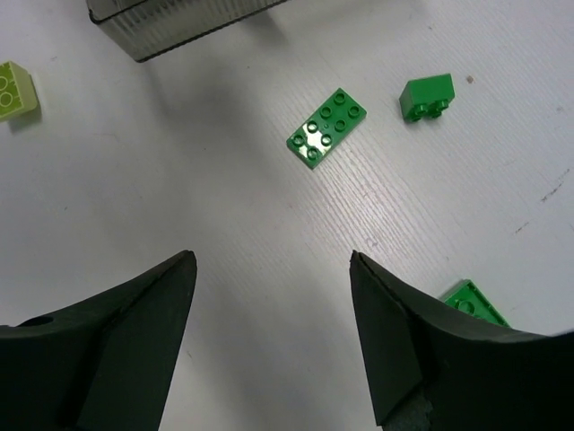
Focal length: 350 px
[request] How far is the small green brick at pixel (427,97) to the flat dark green brick at pixel (327,127)? Use inches.
[reply] 3.1 inches.
[request] How far is pixel (121,61) to pixel (251,50)? Use inches.
[reply] 4.8 inches.
[request] How far is pixel (300,304) to pixel (256,76)? Use inches.
[reply] 7.8 inches.
[request] How far is pixel (425,136) to pixel (27,221)? Use inches.
[reply] 14.2 inches.
[request] please estimate depth for the flat dark green brick at pixel (327,127)
Use inches.
[reply] 11.3 inches.
[request] More than 20 inches between the camera and the small green brick at pixel (427,97)? Answer yes or no.
[reply] No.
[request] From where the camera stands, is pixel (256,76) or pixel (131,30) closer?
[reply] Pixel (131,30).
